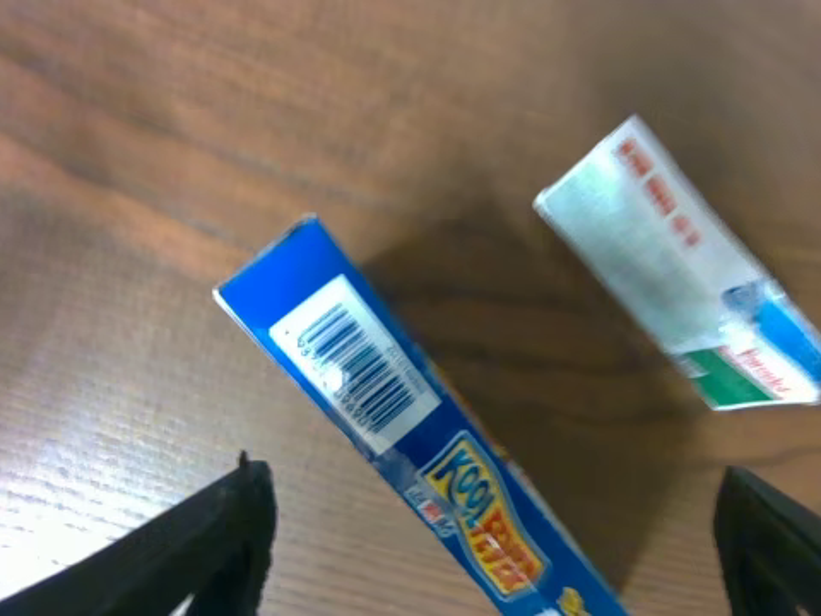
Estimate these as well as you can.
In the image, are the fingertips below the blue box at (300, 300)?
Yes.
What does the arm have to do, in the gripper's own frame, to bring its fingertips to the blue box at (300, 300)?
Left by 4.0 centimeters, up by 2.4 centimeters, forward by 3.3 centimeters.
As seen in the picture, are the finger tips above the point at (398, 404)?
No.
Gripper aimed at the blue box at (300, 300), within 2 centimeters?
No.
